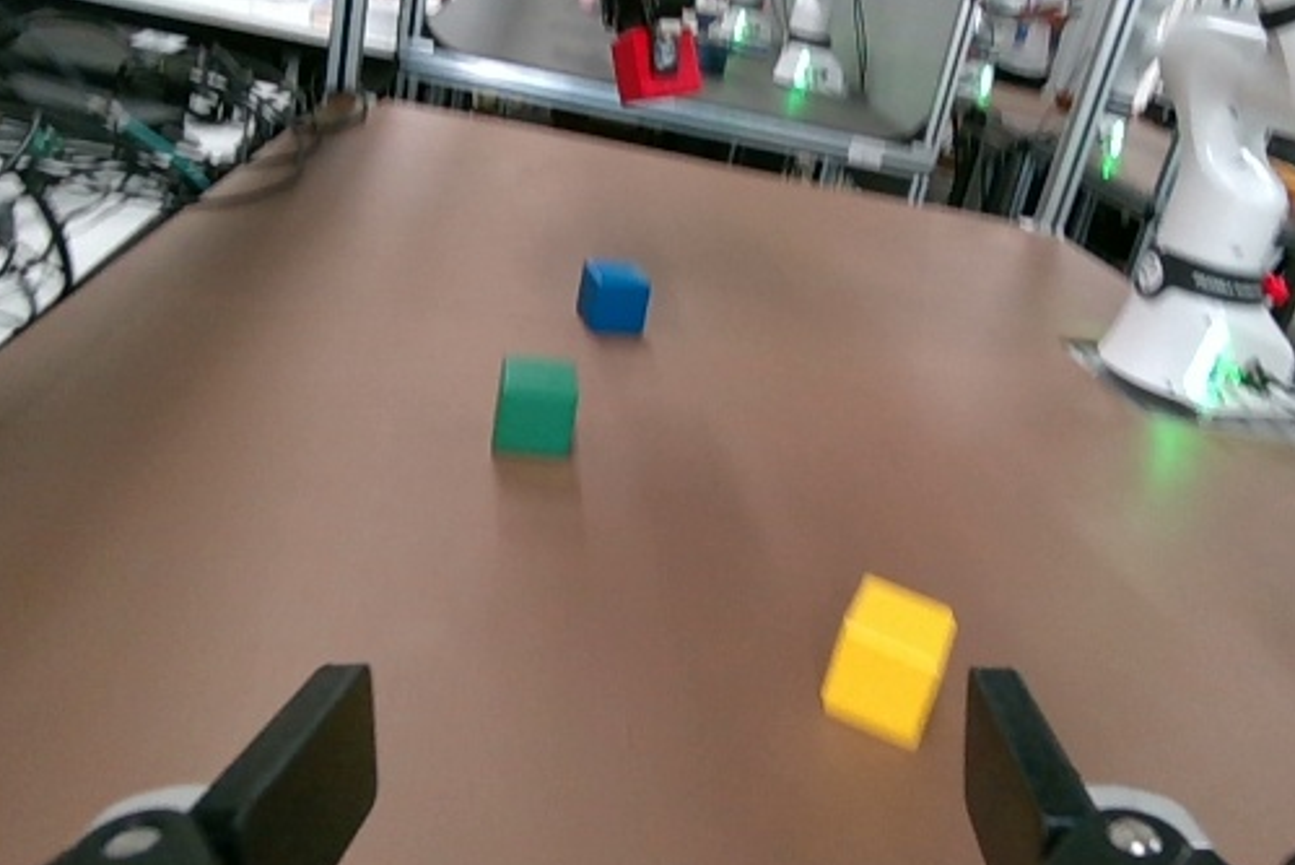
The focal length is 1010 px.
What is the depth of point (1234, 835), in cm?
48.7
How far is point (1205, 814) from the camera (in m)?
0.496
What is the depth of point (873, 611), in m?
0.511
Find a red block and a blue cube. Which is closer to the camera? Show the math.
Red block: at (634, 74), depth ≈ 70.7 cm
Blue cube: at (613, 297), depth ≈ 89.1 cm
Compare the depths: 70.7 < 89.1
Closer to the camera: red block
